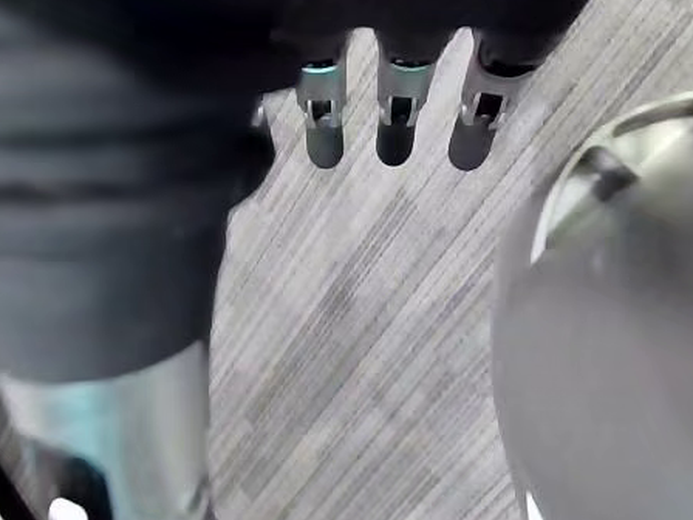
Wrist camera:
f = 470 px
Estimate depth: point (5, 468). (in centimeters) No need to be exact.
91 cm
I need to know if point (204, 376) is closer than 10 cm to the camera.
yes
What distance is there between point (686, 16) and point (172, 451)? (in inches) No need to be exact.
24 in
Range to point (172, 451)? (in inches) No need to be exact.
3 in
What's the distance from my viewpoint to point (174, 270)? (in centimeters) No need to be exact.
6 cm
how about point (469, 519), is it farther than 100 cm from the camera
no
